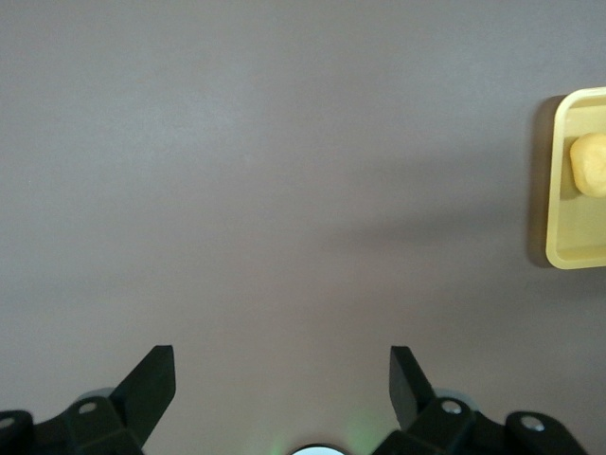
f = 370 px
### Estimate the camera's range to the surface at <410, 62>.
Around 50.4 cm.

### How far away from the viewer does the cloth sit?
No cloth in view.

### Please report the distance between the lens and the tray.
Around 56.9 cm.

